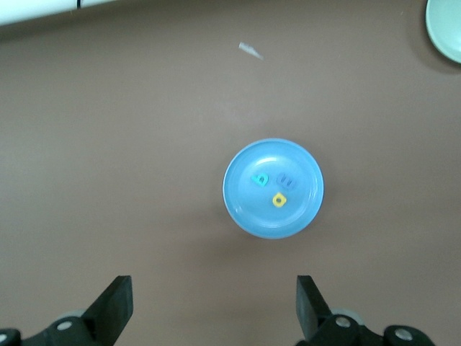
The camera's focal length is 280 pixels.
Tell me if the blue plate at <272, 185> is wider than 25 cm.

No

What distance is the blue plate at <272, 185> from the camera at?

About 56.7 cm

